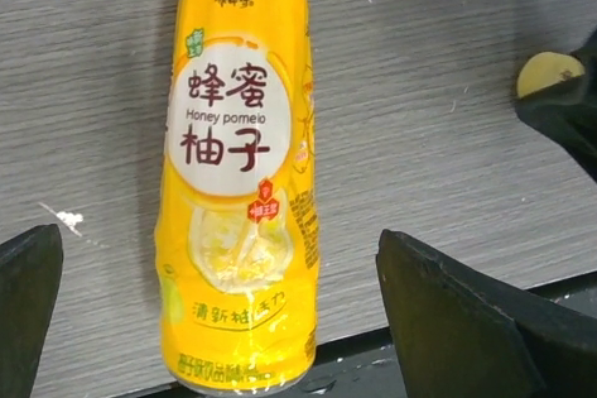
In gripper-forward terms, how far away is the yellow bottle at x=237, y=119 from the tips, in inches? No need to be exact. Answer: Roughly 2 in ahead of the tips.
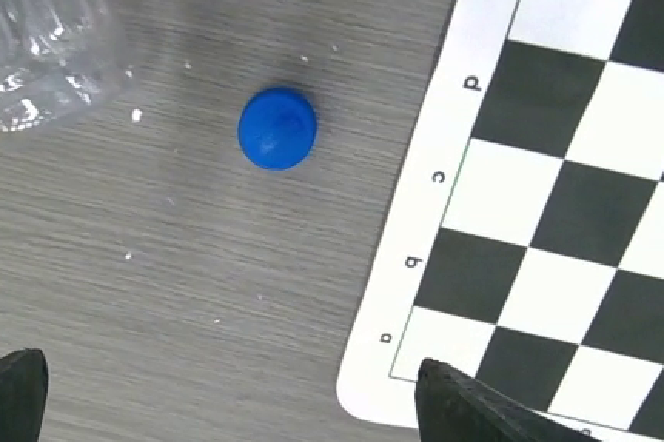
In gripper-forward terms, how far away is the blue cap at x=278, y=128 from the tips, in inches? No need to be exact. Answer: Roughly 5 in ahead of the tips.
